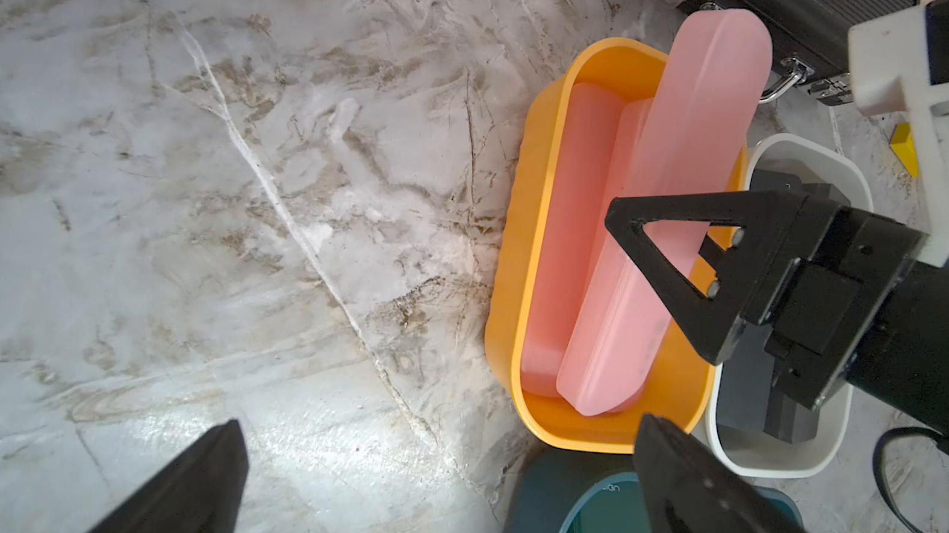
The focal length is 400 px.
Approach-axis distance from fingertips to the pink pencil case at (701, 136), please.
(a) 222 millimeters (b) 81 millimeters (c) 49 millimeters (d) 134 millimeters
(d)
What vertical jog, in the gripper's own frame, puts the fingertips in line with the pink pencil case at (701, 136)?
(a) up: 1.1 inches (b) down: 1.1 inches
(a)
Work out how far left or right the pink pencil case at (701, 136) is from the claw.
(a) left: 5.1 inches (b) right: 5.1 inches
(b)
